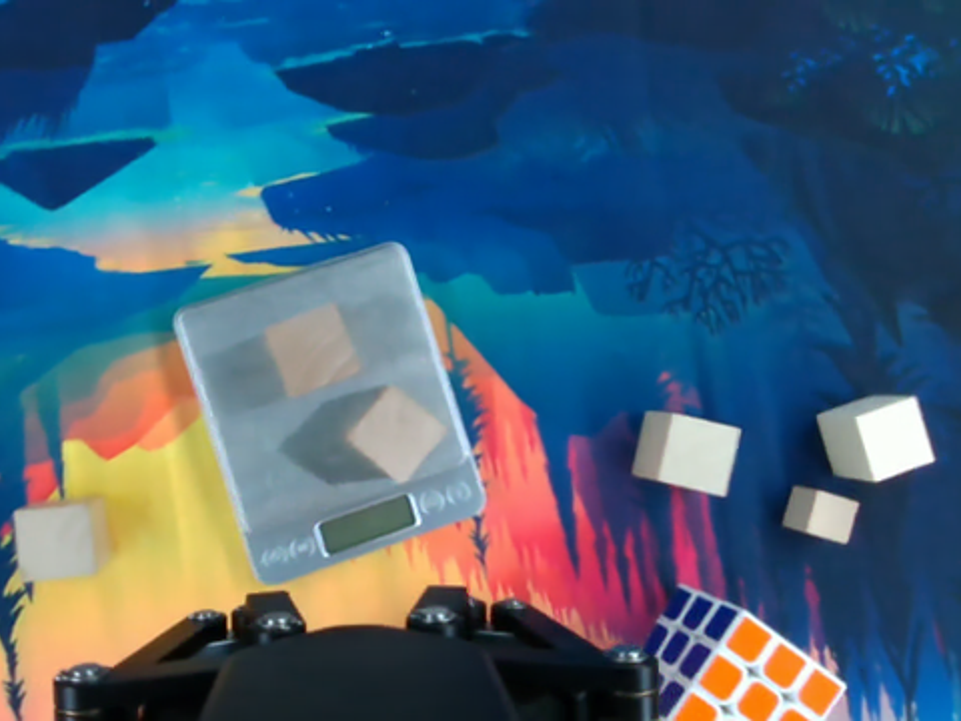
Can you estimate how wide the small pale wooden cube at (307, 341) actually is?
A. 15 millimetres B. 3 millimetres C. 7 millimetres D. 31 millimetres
D
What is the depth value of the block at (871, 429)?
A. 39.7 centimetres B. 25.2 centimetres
A
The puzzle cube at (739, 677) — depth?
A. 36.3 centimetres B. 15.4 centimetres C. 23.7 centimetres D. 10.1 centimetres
A
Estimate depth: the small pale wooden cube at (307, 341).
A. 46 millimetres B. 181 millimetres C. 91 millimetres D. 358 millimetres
D
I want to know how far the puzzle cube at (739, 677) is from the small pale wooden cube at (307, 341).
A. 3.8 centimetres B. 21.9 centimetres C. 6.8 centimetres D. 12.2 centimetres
B
